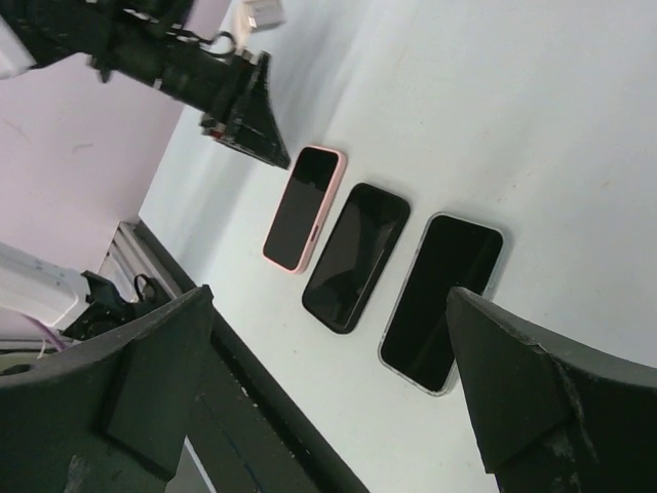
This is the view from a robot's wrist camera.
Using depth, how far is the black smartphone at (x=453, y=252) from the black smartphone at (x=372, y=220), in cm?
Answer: 9.6 cm
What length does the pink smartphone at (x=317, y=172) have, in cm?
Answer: 15.0 cm
